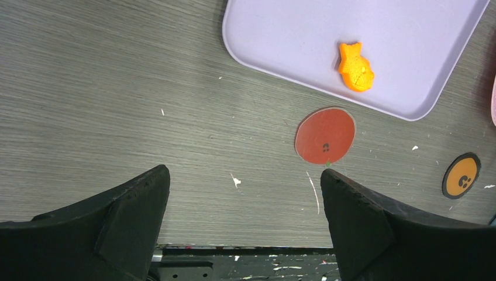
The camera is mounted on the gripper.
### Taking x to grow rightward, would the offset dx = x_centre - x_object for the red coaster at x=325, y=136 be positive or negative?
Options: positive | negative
negative

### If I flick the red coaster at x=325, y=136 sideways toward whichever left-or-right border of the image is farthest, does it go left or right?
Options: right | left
left

